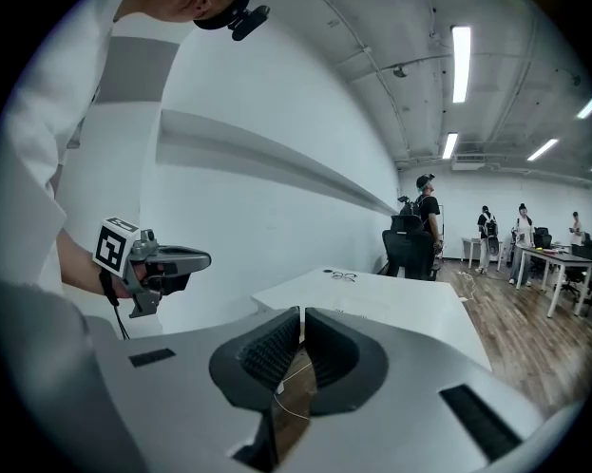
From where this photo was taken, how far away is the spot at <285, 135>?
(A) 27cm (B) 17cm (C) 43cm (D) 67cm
D
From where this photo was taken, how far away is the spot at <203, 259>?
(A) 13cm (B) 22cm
B
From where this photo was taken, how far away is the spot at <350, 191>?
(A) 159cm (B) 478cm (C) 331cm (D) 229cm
A
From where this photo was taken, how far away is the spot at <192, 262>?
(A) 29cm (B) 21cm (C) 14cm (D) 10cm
B
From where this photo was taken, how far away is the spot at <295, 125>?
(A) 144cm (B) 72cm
B
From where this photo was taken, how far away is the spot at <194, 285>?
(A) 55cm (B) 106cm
A
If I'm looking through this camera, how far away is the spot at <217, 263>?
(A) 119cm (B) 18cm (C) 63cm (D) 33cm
C
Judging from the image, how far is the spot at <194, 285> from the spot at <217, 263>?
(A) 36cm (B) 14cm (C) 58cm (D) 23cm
B
